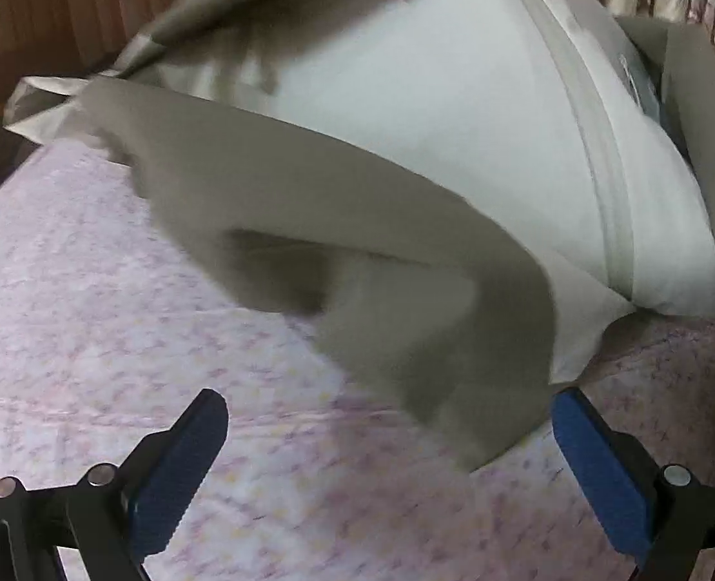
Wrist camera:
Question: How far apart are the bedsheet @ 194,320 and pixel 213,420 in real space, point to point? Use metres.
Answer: 0.09

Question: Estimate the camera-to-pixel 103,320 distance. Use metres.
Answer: 0.19

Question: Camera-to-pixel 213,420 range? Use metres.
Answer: 0.10

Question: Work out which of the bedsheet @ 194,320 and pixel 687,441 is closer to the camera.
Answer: pixel 687,441

